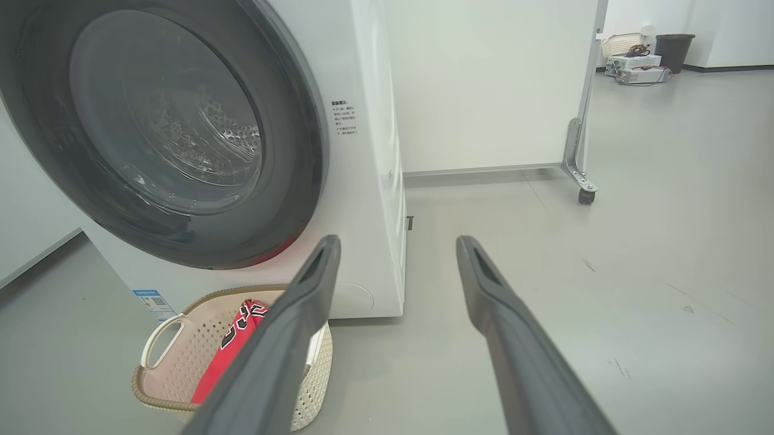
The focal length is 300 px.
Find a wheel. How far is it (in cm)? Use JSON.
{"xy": [584, 195], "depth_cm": 92.2}
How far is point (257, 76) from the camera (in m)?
0.35
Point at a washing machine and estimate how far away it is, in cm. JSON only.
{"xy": [202, 110], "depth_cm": 44.3}
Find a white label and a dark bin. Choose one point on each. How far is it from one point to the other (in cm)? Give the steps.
White label: pixel (157, 307), depth ≈ 66.2 cm
Dark bin: pixel (673, 44), depth ≈ 210.6 cm
Offset across the image ≈ 316.1 cm
Depth offset = 210.6 − 66.2 = 144.4 cm
Distance = √(offset across the image² + depth offset²) = √(316.1² + 144.4²) = 347.5 cm
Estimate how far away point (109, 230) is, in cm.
50.1
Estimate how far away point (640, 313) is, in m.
0.59
